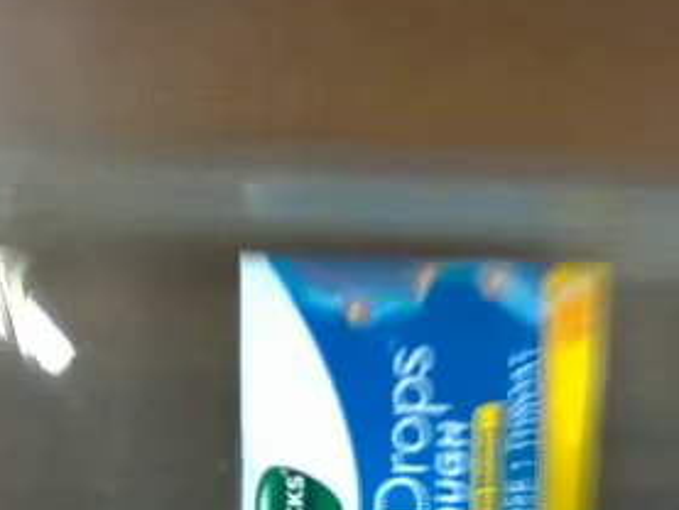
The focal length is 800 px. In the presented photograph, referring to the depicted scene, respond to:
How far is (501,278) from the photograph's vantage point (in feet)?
0.583

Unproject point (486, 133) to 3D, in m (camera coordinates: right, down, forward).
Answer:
(0.039, -0.032, 0.212)

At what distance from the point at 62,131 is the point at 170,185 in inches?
1.17

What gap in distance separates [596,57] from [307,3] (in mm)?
78

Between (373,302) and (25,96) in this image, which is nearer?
(373,302)

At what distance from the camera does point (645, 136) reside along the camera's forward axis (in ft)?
0.698

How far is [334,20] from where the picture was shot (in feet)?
0.697

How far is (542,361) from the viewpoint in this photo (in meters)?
0.176

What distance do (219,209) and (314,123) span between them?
1.31 inches

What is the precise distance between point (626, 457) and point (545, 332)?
6.0cm

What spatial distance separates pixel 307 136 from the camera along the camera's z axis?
0.693ft

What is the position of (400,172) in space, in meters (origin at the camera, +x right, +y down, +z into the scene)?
(0.017, -0.021, 0.211)

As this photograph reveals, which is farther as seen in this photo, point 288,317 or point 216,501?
point 216,501

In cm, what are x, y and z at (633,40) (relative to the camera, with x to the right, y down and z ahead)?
(8.0, -5.8, 21.4)

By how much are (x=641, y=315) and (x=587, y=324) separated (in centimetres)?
4.2

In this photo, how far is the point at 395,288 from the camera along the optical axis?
177 millimetres

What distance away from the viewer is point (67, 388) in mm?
209

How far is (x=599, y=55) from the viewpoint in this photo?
0.213m

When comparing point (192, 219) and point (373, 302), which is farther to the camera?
point (192, 219)

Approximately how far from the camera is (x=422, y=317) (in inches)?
6.94

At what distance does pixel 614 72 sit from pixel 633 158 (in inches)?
0.93
